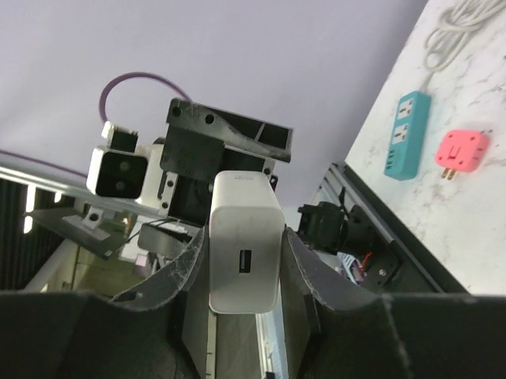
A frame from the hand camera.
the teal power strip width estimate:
5.7 cm.
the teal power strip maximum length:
16.4 cm.
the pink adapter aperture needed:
6.4 cm.
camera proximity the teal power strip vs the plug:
The plug.
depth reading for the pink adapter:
43.8 cm.
